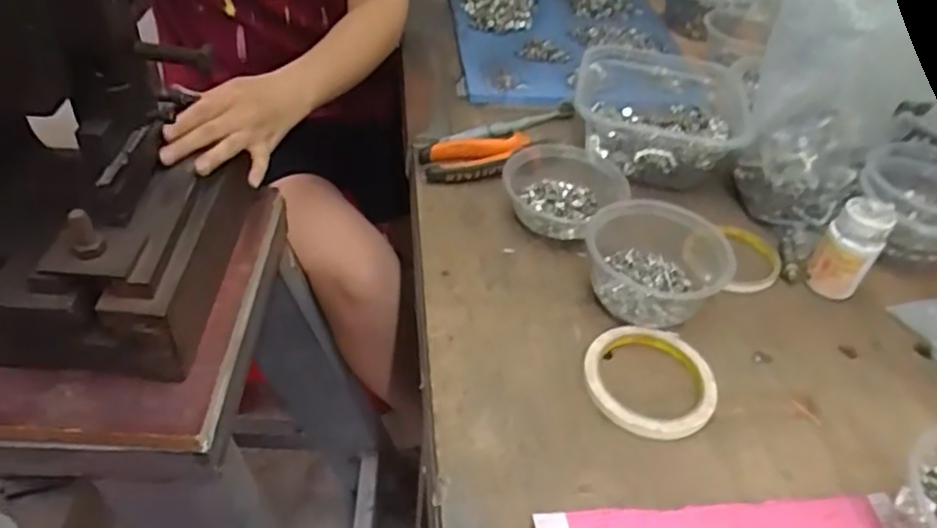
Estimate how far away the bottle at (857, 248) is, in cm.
58.3
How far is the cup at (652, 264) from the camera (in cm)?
57.1
